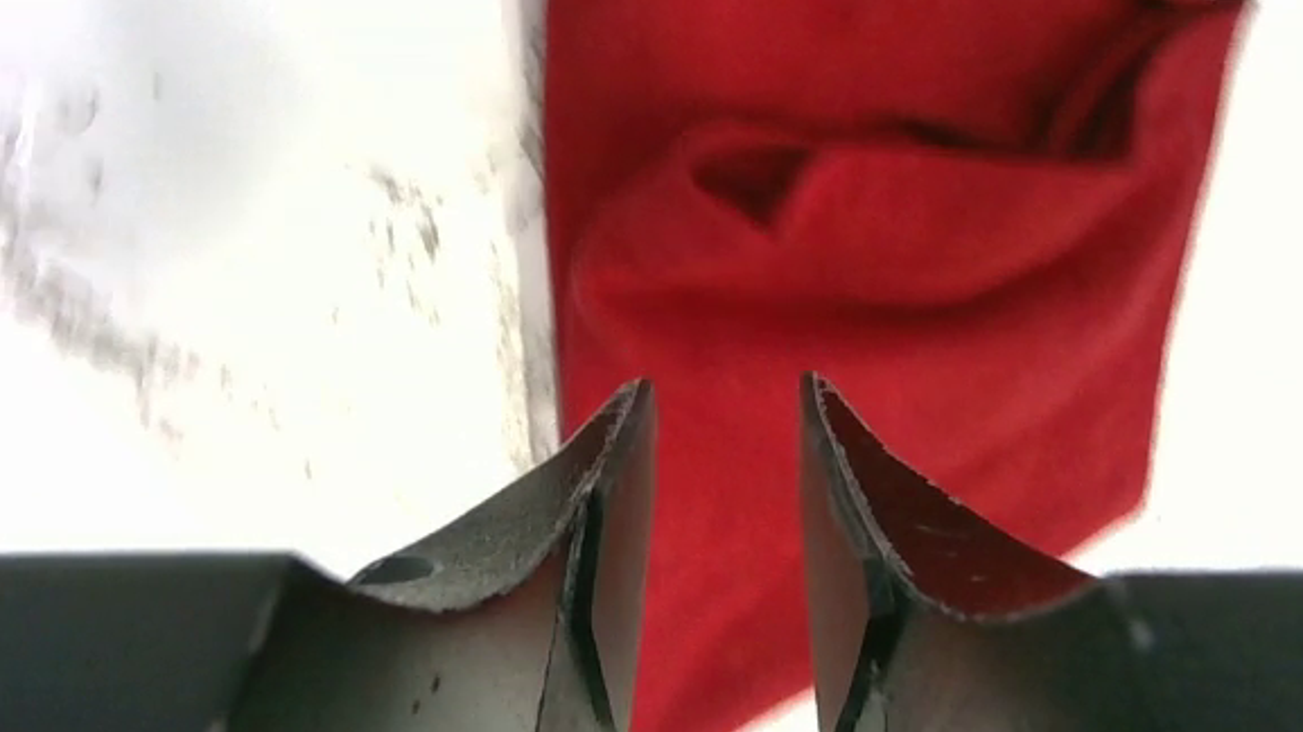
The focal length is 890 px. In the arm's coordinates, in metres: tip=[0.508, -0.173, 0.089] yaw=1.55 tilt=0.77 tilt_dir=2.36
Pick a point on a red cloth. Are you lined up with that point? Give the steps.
Red cloth: pixel (886, 41)
Where the gripper would land if lowered vertically: (582, 299)
Gap right in the image ≈ 0.088 m
Gap up in the image ≈ 0.050 m
Image right, in the arm's axes = (cos(yaw), sin(yaw)) = (cos(1.55), sin(1.55)) = (0.021, 1.000)
Image up, in the arm's axes = (-sin(yaw), cos(yaw)) = (-1.000, 0.021)
Move = gap right * image right + gap up * image up = 0.088 * (0.021, 1.000) + 0.050 * (-1.000, 0.021) = (-0.048, 0.089) m
Target = tip + move = (0.508, -0.173) + (-0.048, 0.089) = (0.460, -0.084) m
Distance to move = sqrt((-0.048)^2 + 0.089^2) = 0.101 m
Lined up (within 0.02 m)? 0.101 >= 0.02, so no
